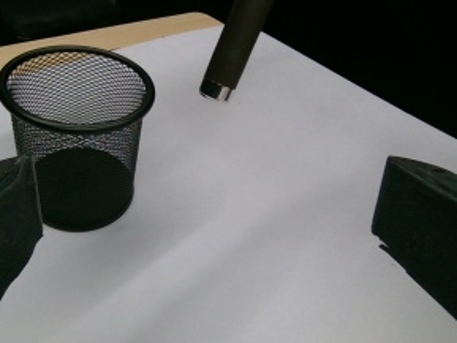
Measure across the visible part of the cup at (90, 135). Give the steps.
Real size ~ 12.4 cm
Edge pixels: (61, 47), (118, 216)
Size in pixels = sqrt((118 - 61)**2 + (216 - 47)**2) = 178 px
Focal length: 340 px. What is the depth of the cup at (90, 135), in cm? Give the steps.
Distance = focal length * real size / size in pixels = 340 * 12.4 / 178 = 23.7 cm
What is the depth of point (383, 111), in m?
0.47
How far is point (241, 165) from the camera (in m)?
0.33
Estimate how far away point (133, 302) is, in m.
0.22
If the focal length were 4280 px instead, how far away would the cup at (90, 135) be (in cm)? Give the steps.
Distance = focal length * real size / size in pixels = 4280 * 12.4 / 178 = 298.2 cm
